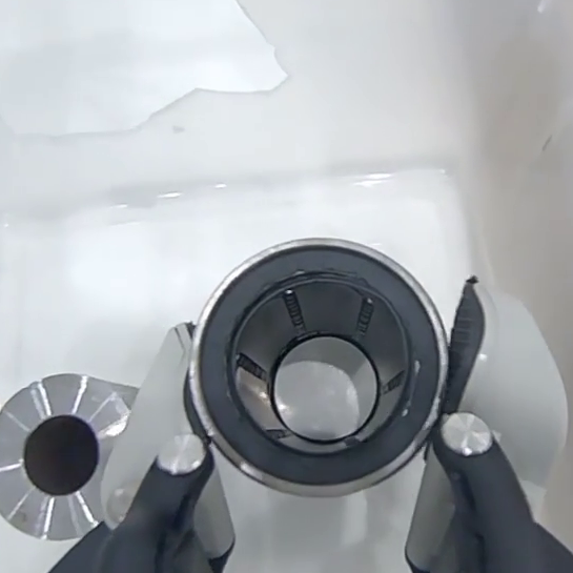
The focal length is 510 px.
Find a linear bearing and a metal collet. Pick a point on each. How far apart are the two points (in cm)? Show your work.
Linear bearing: at (221, 382), depth ~ 10.0 cm
Metal collet: at (7, 423), depth ~ 11.7 cm
Gap across the image ~ 5.6 cm
Depth gap = 11.7 - 10.0 = 1.7 cm
Total distance = sqrt(gap across the image**2 + depth gap**2) = sqrt(5.6**2 + 1.7**2) = 5.9 cm
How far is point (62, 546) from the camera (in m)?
0.159
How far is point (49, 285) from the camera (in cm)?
17.7
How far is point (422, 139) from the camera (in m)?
0.168
